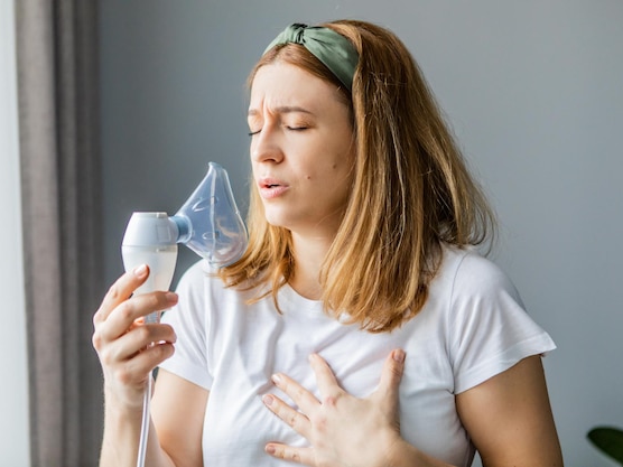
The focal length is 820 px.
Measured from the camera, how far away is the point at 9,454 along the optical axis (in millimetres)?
1788

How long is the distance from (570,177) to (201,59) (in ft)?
3.55

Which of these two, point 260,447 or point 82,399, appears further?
point 82,399

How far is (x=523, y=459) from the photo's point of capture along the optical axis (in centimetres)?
114

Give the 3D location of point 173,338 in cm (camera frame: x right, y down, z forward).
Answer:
(-17, 13, 101)

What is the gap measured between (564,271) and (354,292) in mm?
1246

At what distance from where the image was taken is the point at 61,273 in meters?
1.97

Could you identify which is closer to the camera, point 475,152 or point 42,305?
point 42,305

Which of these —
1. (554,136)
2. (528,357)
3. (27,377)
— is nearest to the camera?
(528,357)

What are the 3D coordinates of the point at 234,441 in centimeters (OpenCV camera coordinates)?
(-11, 31, 121)

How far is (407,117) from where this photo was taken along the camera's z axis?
50.7 inches

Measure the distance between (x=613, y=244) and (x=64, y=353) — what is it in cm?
149

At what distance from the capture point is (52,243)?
1.89 metres

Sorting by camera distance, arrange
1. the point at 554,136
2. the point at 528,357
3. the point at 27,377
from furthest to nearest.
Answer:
the point at 554,136
the point at 27,377
the point at 528,357

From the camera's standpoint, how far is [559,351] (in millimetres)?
2315

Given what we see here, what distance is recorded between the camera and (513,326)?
1188mm

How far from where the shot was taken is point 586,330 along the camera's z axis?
2.30m

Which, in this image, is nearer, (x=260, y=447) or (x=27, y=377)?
(x=260, y=447)

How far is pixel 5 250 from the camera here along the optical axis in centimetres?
178

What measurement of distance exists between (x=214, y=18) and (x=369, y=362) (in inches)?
54.0

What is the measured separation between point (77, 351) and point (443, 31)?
1302 millimetres

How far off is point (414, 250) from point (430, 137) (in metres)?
0.19

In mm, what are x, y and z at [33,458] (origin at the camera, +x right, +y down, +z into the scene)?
(-635, 514, 1873)
